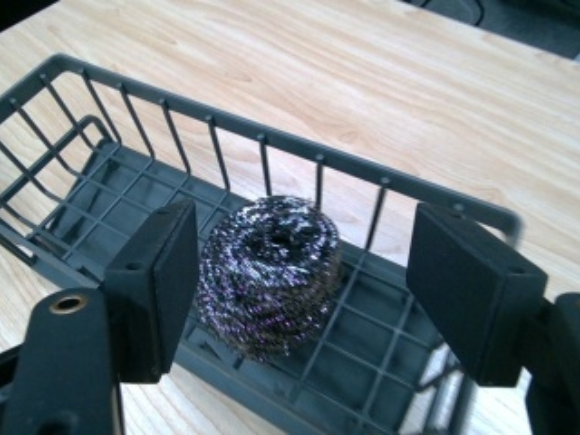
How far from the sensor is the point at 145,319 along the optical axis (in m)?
0.069

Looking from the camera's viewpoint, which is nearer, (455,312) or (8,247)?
(455,312)

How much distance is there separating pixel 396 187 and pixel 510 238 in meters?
0.041

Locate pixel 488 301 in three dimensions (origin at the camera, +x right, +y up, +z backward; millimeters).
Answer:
(36, -15, -74)

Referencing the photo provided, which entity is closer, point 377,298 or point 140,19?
point 377,298

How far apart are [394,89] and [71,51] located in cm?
31.0

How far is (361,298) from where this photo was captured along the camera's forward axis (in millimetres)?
197

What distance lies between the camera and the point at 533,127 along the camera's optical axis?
293 mm

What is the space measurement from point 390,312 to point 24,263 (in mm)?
233

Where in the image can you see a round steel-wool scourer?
(269, 272)

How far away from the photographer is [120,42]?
38.0cm

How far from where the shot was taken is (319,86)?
12.96 inches

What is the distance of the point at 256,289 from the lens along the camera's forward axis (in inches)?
5.58

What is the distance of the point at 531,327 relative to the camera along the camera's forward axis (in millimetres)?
71

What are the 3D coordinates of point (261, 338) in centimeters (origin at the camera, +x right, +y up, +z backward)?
(-1.1, -4.5, -14.8)

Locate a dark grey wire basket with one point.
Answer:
(162, 100)

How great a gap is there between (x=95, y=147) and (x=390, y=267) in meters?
0.189

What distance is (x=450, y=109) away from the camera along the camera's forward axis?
30.7 centimetres

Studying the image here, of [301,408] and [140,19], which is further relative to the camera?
[140,19]
